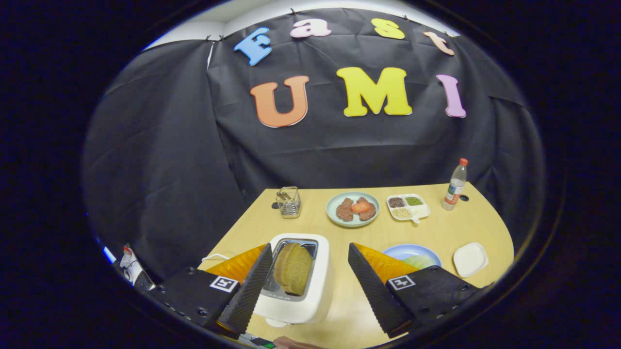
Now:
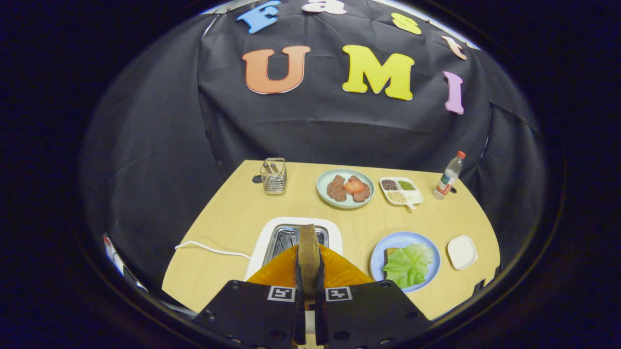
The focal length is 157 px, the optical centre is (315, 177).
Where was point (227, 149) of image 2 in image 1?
[249, 179]
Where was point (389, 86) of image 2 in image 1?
[387, 104]
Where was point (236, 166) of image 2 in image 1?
[258, 194]
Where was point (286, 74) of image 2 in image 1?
[292, 106]
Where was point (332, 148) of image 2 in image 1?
[343, 172]
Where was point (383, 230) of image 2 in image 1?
[386, 245]
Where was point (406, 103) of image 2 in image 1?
[407, 118]
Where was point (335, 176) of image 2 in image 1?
[344, 199]
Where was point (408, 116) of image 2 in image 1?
[411, 131]
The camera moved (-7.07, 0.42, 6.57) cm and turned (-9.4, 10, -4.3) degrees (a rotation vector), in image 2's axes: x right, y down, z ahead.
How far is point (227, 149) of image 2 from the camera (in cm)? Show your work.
Match in image 1: (249, 179)
Lens distortion: too large to triangulate
Estimated depth ≈ 74.2 cm
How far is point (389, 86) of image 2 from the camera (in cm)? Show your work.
Match in image 1: (387, 104)
Lens distortion: too large to triangulate
Estimated depth ≈ 55.9 cm
